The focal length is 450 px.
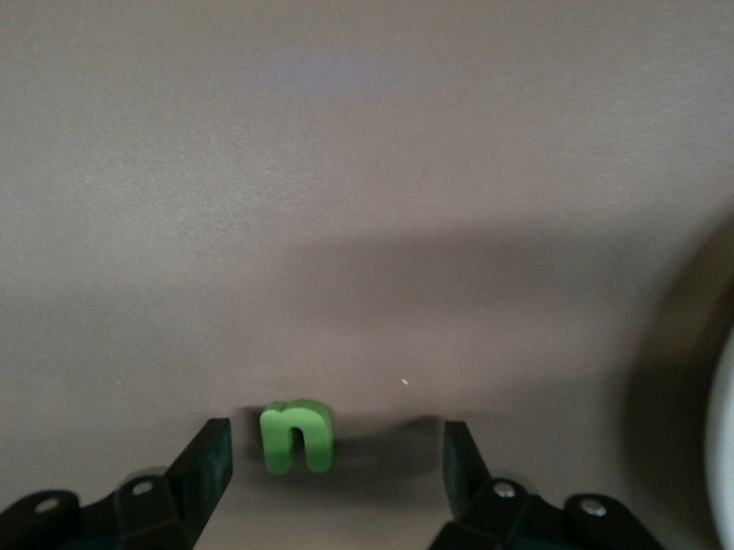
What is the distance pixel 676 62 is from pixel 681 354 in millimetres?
95

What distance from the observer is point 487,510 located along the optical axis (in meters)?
0.10

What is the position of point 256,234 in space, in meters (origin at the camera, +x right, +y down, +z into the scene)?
(-0.039, -0.015, 0.153)

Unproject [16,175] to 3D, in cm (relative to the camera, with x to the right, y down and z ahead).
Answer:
(-12.5, -3.6, 15.5)

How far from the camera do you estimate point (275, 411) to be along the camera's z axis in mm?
152

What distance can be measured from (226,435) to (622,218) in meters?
0.15

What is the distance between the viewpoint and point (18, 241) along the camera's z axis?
158mm

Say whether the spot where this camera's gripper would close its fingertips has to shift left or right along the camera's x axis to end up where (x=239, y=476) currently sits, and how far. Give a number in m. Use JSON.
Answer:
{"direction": "left", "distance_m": 0.038}

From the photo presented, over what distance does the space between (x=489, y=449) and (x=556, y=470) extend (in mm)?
25

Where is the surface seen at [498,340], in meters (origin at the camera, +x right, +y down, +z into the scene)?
(0.044, 0.022, 0.153)

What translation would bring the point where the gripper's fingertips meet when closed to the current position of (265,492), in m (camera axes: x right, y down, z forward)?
(-0.028, 0.020, 0.000)

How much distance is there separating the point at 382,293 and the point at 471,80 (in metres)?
0.08

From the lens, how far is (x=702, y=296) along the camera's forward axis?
0.481 ft

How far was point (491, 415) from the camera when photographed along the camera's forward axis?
0.16 meters

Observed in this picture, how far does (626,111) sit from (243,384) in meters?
0.16

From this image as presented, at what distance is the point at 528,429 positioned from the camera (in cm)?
15.6

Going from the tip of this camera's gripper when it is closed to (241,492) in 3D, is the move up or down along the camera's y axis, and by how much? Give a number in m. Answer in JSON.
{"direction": "down", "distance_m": 0.021}

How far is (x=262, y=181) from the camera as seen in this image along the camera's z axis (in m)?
0.15

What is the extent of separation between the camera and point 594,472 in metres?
0.15

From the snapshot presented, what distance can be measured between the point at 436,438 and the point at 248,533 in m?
0.08

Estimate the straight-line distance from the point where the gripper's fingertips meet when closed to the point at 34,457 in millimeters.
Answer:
117

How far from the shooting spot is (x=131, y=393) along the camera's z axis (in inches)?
6.39
